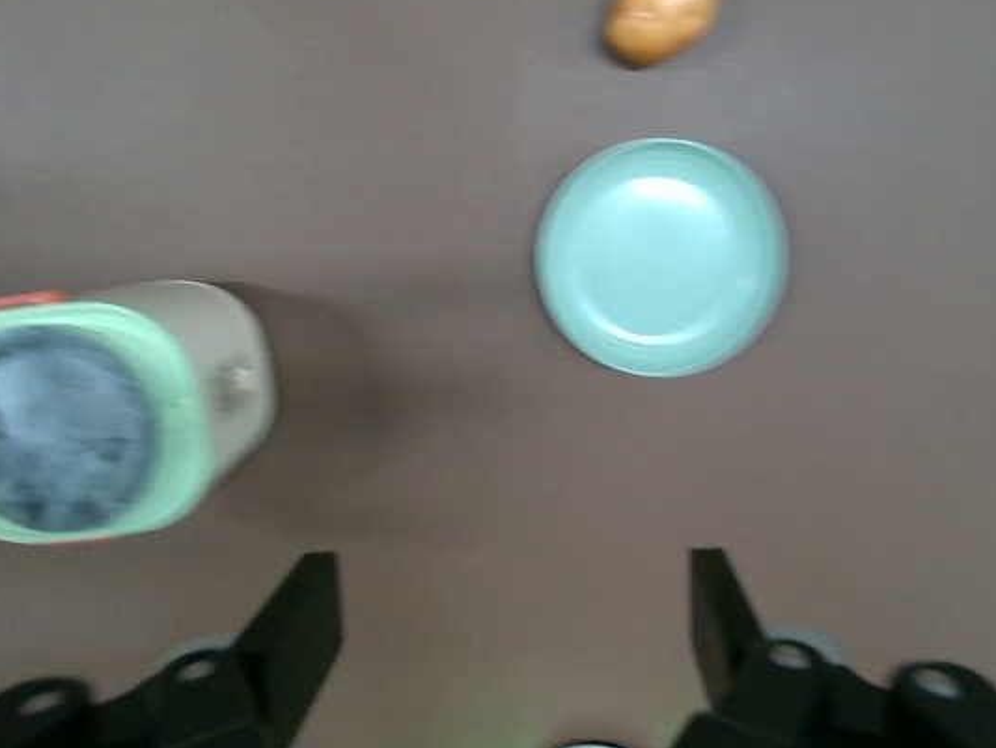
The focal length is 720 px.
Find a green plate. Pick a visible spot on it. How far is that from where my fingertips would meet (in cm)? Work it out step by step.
Where the fingertips would meet: pixel (520, 552), depth: about 15.5 cm
Green plate: pixel (663, 258), depth: about 61.3 cm
Forward = object depth - fingertip depth = 61.3 - 15.5 = 45.8 cm
Right of the fingertips: about 9.2 cm
Down from the fingertips: about -9.4 cm
Total distance = sqrt(forward^2 + right^2 + down^2) = sqrt(45.8^2 + 9.2^2 + (-9.4)^2) = 47.7 cm
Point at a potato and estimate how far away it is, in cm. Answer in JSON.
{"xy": [666, 6], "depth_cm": 53.5}
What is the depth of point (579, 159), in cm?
60.7
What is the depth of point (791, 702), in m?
0.089
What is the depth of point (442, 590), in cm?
67.4
